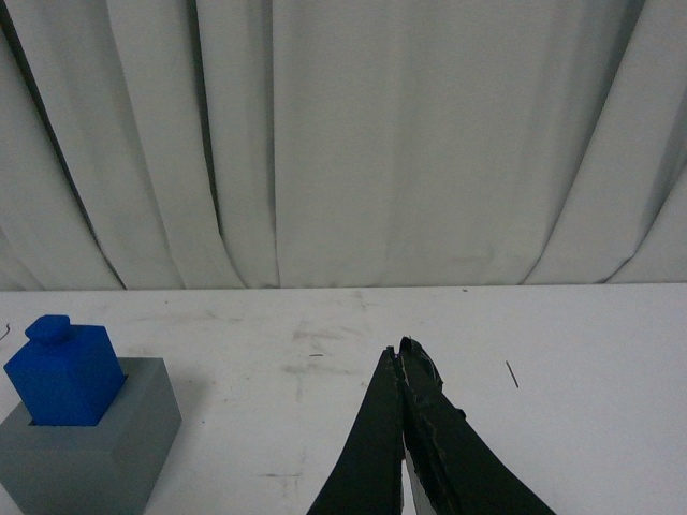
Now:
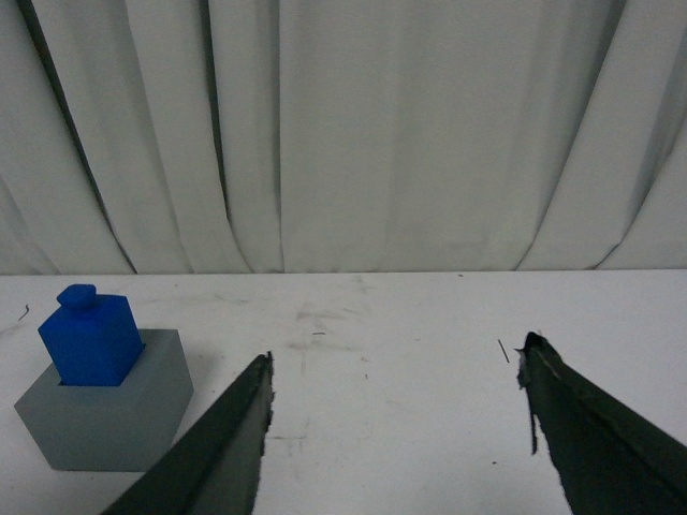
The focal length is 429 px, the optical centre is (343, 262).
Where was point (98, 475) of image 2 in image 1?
out of view
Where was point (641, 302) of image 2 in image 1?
[656, 318]
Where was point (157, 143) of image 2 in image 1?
[143, 154]
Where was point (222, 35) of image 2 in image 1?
[211, 41]
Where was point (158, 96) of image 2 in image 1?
[143, 105]
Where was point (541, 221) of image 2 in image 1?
[550, 233]
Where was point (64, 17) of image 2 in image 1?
[41, 22]
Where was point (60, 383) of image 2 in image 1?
[31, 423]
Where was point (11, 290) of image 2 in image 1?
out of view
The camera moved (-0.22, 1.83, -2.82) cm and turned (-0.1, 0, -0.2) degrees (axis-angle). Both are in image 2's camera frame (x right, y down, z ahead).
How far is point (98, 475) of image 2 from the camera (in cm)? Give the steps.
In image 1: out of view, so can't triangulate
Estimated depth ≈ 34.4 cm
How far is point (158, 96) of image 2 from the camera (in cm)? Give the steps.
In image 1: (143, 105)
Lens distortion: small
With the camera's turn undone = (143, 105) rotated by (0.1, 0, 0.2) degrees = (143, 103)
Disparity in x = 143 − 158 = -15 px
Pixels from centre = 143 − 343 = -200 px
Depth = (focal length × move right − pixels from centre × move ahead) ÷ disparity = (429 × (-0.22) − (-200) × (-2.82)) ÷ (-15) = (-94.38 − 564) ÷ (-15) = -658.38 ÷ (-15) = 43.9 cm
